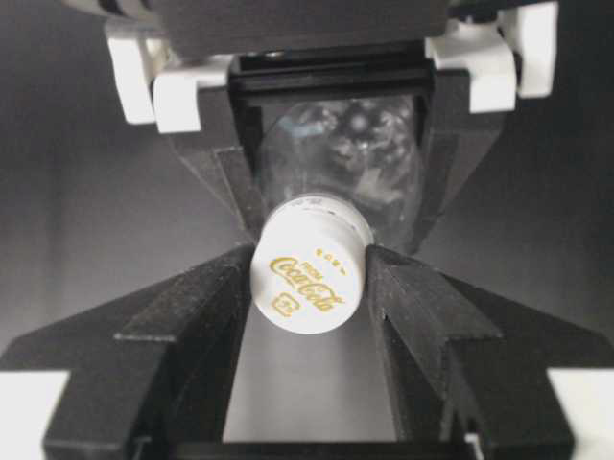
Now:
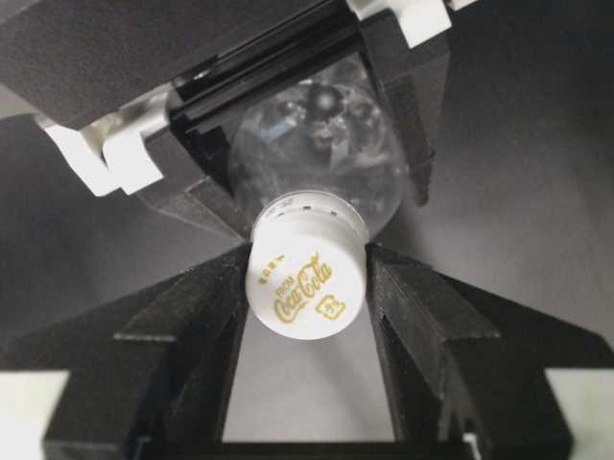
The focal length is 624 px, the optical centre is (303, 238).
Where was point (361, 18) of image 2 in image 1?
[438, 67]
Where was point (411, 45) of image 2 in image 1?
[471, 110]
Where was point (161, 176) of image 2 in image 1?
[198, 129]
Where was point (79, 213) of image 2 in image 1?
[80, 128]
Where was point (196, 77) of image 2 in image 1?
[268, 54]
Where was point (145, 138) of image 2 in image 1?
[199, 88]
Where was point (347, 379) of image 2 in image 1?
[262, 386]
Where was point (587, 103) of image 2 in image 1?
[580, 227]
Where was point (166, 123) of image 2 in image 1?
[224, 82]
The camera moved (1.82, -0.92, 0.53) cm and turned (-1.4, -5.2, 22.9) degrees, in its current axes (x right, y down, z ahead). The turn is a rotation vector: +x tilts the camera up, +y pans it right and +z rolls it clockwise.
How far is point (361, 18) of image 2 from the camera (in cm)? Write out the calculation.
In image 1: (438, 67)
Lens distortion: small
Corrected for the turn = (438, 67) rotated by (1.4, 5.2, -22.9) degrees = (415, -4)
Parallax in x = 415 - 361 = 54 px
Pixels from centre = 415 - 303 = 112 px
Depth = (focal length * move right - pixels from centre * move ahead) / parallax = (624 * 1.82 - 112 * 0.53) / 54 = (1135.68 - 59.36) / 54 = 1076.32 / 54 = 19.9 cm
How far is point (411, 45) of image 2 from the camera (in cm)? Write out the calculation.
In image 1: (471, 110)
Lens distortion: small
Corrected for the turn = (471, 110) rotated by (1.4, 5.2, -22.9) degrees = (464, 22)
Parallax in x = 464 - 411 = 53 px
Pixels from centre = 464 - 303 = 161 px
Depth = (focal length * move right - pixels from centre * move ahead) / parallax = (624 * 1.82 - 161 * 0.53) / 53 = (1135.68 - 85.33) / 53 = 1050.35 / 53 = 19.8 cm
